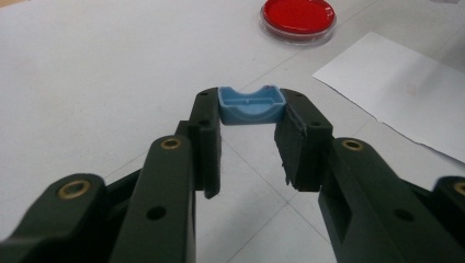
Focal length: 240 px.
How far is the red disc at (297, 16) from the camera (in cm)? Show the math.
Real size ≈ 7.4 cm
Edge pixels: (263, 16), (333, 16)
Size in the image = 333 - 263 = 70 px
Depth = focal length * real size / size in the image = 240 * 7.4 / 70 = 25.4 cm
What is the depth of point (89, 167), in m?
0.165
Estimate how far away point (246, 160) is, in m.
0.168
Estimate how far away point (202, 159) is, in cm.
7.6
